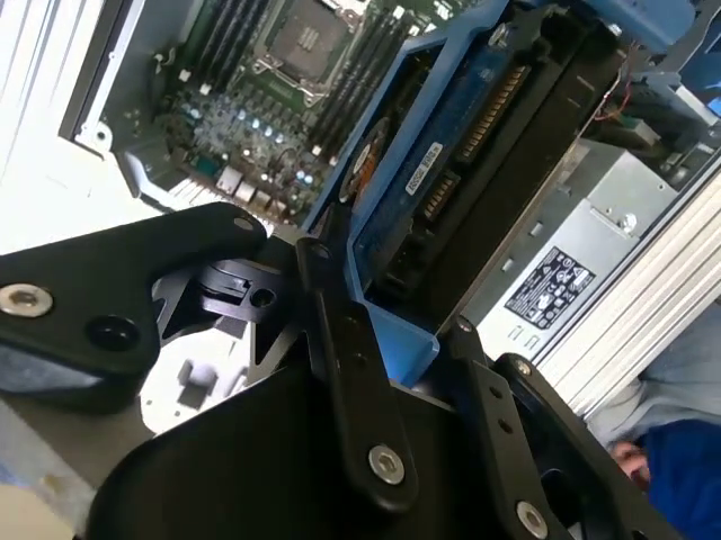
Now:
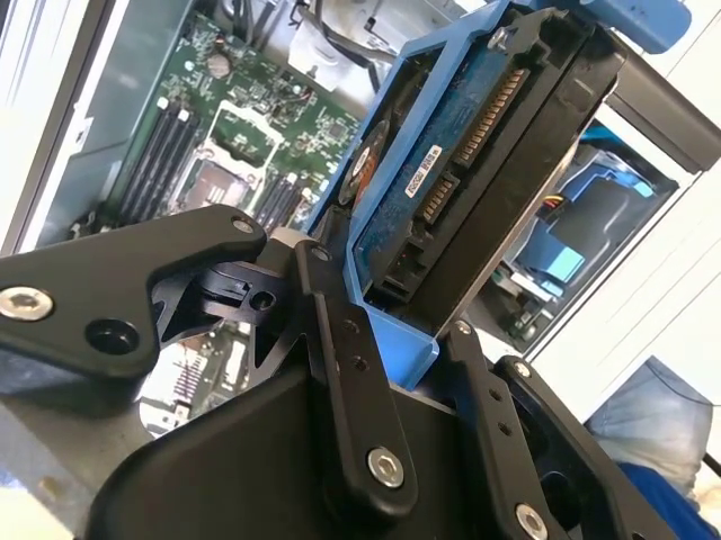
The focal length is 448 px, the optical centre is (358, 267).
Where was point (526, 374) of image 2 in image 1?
on the gripper
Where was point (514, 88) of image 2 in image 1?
moved
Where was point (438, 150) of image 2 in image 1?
moved
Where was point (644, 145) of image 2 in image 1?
out of view
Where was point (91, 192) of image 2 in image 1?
[174, 19]
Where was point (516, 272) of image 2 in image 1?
[681, 86]
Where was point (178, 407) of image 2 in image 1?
hidden
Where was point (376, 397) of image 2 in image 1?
on the gripper
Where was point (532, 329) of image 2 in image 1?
[682, 169]
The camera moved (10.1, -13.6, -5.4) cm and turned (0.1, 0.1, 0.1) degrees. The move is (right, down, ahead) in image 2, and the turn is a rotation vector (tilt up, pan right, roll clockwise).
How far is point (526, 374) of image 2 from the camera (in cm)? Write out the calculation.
In image 1: it moves with the camera, so can't triangulate
Depth by eye ≈ 12.0 cm
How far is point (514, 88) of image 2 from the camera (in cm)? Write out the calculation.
In image 1: it moved, so can't triangulate
Depth by eye ≈ 10.7 cm
